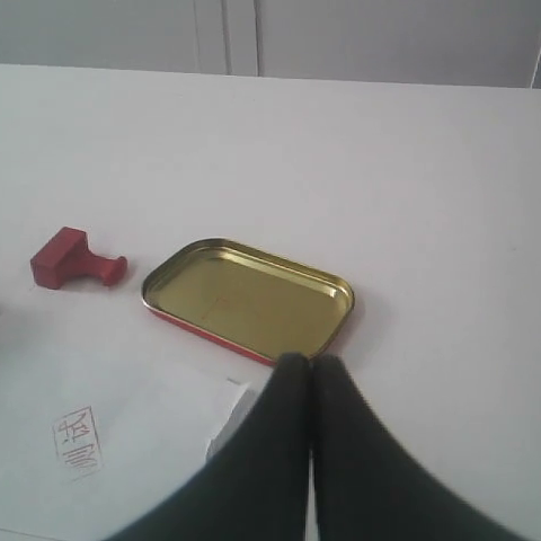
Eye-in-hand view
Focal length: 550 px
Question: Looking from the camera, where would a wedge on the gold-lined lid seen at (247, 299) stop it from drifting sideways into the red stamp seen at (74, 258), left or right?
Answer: Left.

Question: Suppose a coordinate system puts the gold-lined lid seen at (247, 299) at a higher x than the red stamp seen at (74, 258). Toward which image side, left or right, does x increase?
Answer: Right.

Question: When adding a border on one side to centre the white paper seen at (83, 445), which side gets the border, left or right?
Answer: Left.

